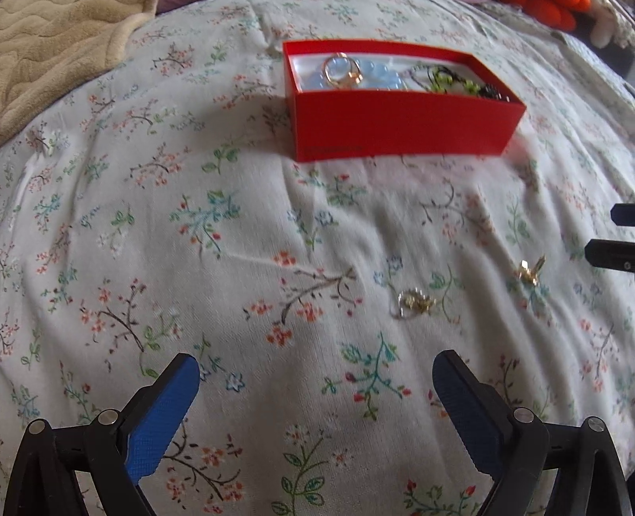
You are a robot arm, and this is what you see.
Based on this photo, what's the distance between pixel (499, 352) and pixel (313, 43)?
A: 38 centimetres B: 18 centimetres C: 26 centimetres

C: 26 centimetres

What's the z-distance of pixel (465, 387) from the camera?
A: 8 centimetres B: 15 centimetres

A: 8 centimetres

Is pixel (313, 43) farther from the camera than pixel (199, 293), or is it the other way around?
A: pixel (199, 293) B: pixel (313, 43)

B: pixel (313, 43)

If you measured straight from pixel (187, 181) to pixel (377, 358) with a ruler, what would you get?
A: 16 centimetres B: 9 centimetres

A: 16 centimetres

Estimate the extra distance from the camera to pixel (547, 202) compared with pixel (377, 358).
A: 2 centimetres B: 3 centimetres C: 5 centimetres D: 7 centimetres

C: 5 centimetres

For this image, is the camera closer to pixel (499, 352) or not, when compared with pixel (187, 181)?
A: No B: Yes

B: Yes

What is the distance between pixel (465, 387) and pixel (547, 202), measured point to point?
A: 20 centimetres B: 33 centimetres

A: 20 centimetres

